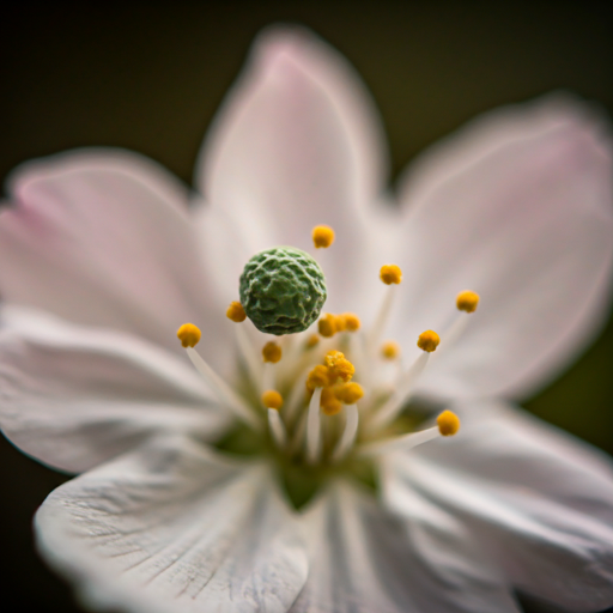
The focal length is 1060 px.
**Could you tell me the width of the pink-tinged petal at column 292, row 157?**
1.0 cm.

**please estimate depth for the round green seed pod**
4.4 cm.

**What is the distance between the camera and the pink-tinged petal at column 292, row 157?**
5.7 cm.

